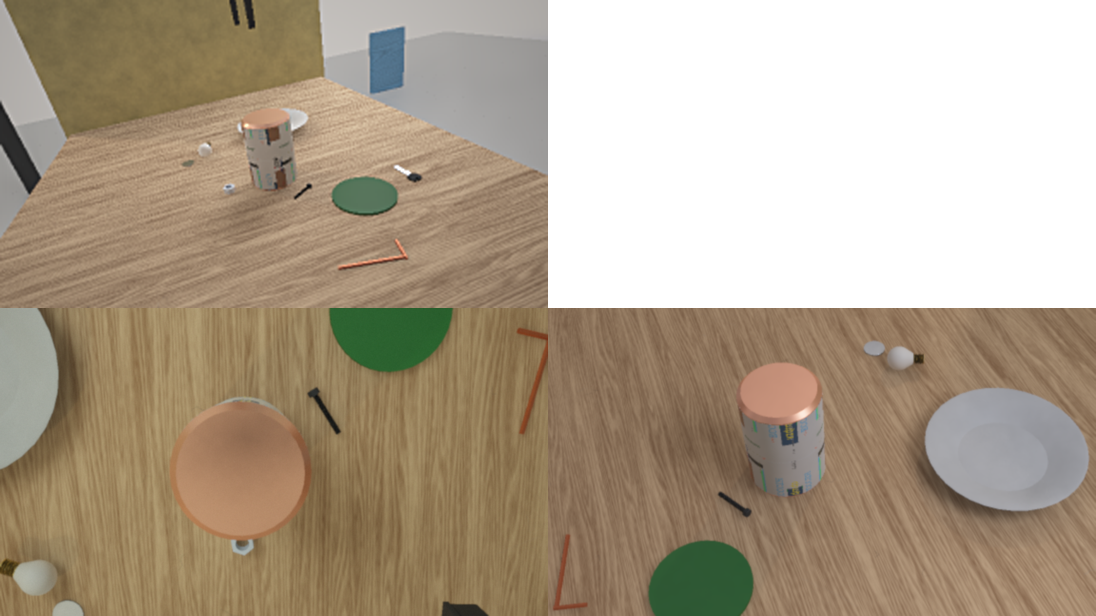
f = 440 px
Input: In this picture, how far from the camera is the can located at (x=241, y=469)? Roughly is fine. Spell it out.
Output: Twenty-two centimetres
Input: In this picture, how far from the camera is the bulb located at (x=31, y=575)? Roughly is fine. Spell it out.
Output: Thirty-two centimetres
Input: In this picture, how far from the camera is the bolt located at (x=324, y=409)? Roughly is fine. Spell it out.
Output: Thirty-three centimetres
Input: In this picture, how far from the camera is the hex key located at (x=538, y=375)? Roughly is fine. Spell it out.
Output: Thirty-three centimetres
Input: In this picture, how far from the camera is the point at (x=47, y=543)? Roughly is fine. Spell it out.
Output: Thirty-four centimetres
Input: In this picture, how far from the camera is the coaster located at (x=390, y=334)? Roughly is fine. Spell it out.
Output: Thirty-two centimetres
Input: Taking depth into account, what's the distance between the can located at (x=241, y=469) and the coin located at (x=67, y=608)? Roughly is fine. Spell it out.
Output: Twenty-two centimetres
